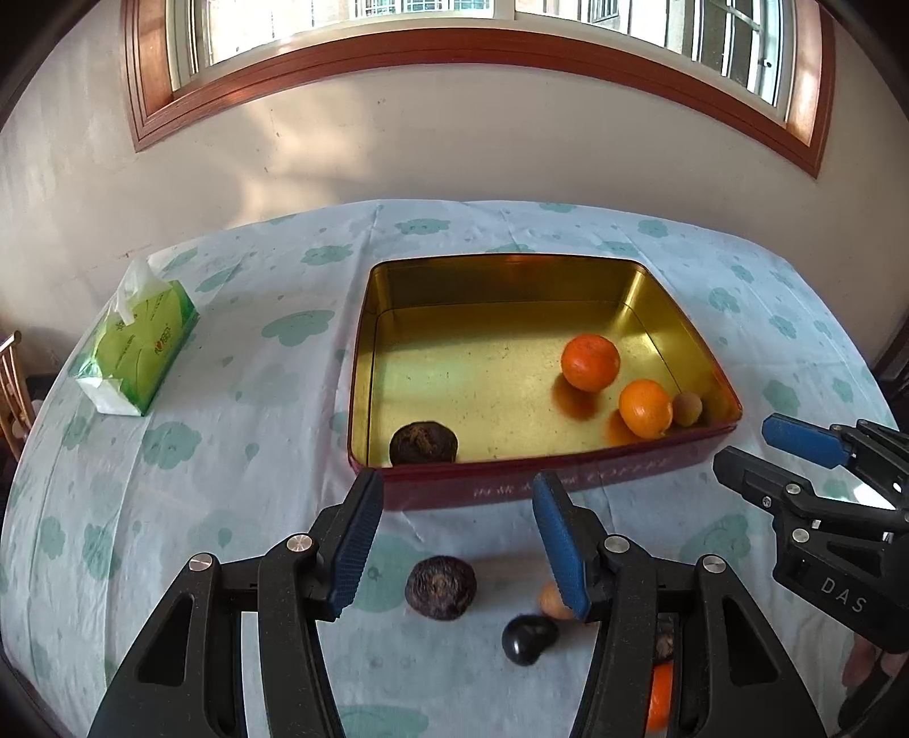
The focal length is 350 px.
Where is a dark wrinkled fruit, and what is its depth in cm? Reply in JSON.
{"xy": [424, 443], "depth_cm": 18.3}
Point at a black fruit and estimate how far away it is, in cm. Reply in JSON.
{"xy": [529, 639], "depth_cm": 12.4}
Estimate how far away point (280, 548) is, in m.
0.071
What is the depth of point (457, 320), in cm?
28.6
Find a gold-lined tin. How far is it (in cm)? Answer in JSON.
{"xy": [512, 267], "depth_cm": 27.3}
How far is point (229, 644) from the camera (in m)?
0.049
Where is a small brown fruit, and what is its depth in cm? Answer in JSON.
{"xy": [688, 409], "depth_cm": 20.7}
